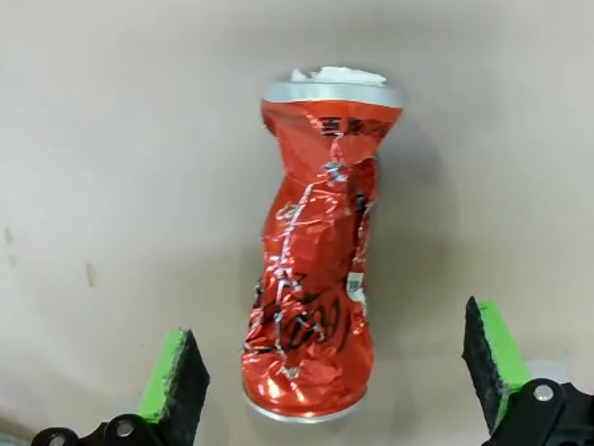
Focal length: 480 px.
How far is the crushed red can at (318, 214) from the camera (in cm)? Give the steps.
Actual size: about 12.6 cm
Edge pixels: (296, 419), (335, 67)
Size in the image = sqrt((335 - 296)^2 + (419 - 67)^2) = 354 px
Depth = focal length * actual size / size in the image = 480 * 12.6 / 354 = 17.1 cm
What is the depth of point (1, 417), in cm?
26.0
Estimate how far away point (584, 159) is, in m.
0.179
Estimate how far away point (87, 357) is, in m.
0.235
